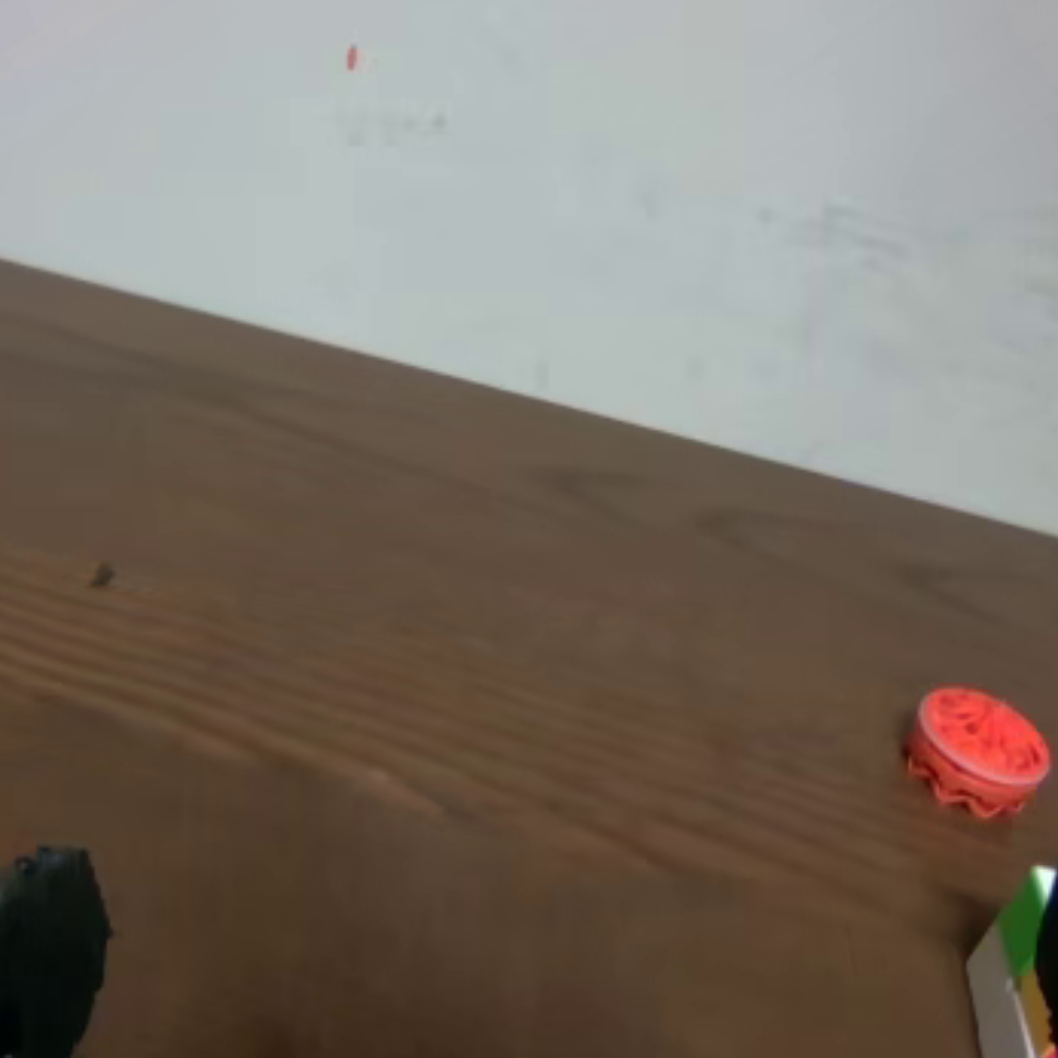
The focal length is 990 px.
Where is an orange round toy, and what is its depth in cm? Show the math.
Pixel: (980, 751)
Edge pixels: (914, 730), (1043, 777)
Size in the image = sqrt((1043 - 914)**2 + (777 - 730)**2) = 137 px
Real size ~ 5.0 cm
Distance from the camera = focal length * real size / size in the image = 990 * 5.0 / 137 = 36.1 cm
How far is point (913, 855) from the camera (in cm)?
35.5
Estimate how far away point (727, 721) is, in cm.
39.7
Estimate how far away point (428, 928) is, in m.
0.287
